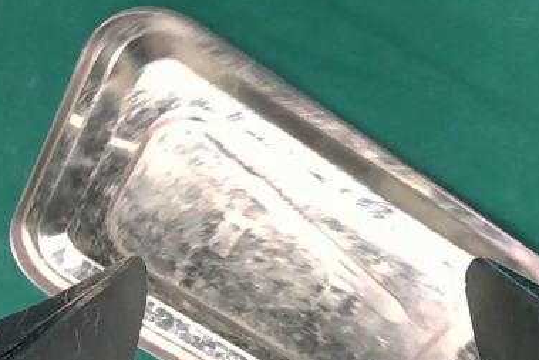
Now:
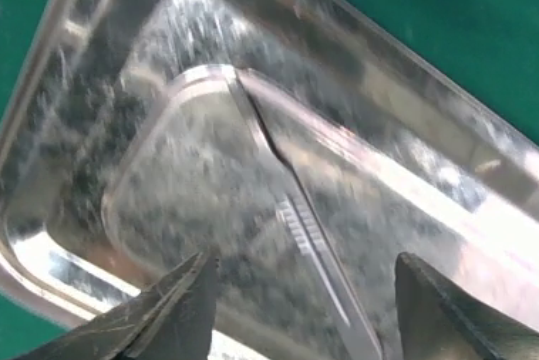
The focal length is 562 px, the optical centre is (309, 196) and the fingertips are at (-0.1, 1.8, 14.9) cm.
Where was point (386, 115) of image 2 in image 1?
[296, 140]
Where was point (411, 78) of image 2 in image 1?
[309, 113]
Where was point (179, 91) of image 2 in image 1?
[158, 128]
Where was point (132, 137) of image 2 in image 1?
[128, 162]
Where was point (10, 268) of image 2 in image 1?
[40, 265]
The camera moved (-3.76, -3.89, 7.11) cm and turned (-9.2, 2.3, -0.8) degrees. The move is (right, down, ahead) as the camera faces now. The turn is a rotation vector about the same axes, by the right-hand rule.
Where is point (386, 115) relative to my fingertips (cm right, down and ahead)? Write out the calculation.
In image 1: (296, 140)
Lens distortion: small
With the camera's turn undone = (296, 140) rotated by (9.2, -2.3, 0.8) degrees = (274, 46)
Shift in x = 274 − 386 = -112 px
Pixels from centre = 274 − 309 = -35 px
Depth = (focal length × move right − pixels from centre × move ahead) ÷ shift = (562 × (-3.76) − (-35) × 7.11) ÷ (-112) = (-2113.12 − (-248.85)) ÷ (-112) = -1864.27 ÷ (-112) = 16.6 cm
Right of the camera = (x − centre x) × depth ÷ focal length = (386 − 309) × 16.6 ÷ 562 = 2.3 cm
Down from the camera = (y − centre y) × depth ÷ focal length = (115 − 196) × 16.6 ÷ 562 = -2.4 cm
From the fingertips = (right, down, depth) − fingertips = (2.3, -2.4, 16.6) − (-0.1, 1.8, 14.9) = (2.4, -4.2, 1.7) cm
Between the fingers? no
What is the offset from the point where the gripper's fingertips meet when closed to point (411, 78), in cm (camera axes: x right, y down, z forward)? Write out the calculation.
In image 1: (309, 113)
Lens distortion: small
With the camera's turn undone = (309, 113) rotated by (9.2, -2.3, 0.8) degrees = (288, 17)
Shift in x = 288 − 411 = -123 px
Pixels from centre = 288 − 309 = -21 px
Depth = (focal length × move right − pixels from centre × move ahead) ÷ shift = (562 × (-3.76) − (-21) × 7.11) ÷ (-123) = (-2113.12 − (-149.31)) ÷ (-123) = -1963.81 ÷ (-123) = 16.0 cm
Right of the camera = (x − centre x) × depth ÷ focal length = (411 − 309) × 16.0 ÷ 562 = 2.9 cm
Down from the camera = (y − centre y) × depth ÷ focal length = (78 − 196) × 16.0 ÷ 562 = -3.4 cm
From the fingertips = (right, down, depth) − fingertips = (2.9, -3.4, 16.0) − (-0.1, 1.8, 14.9) = (3.0, -5.2, 1.1) cm
Between the fingers? no
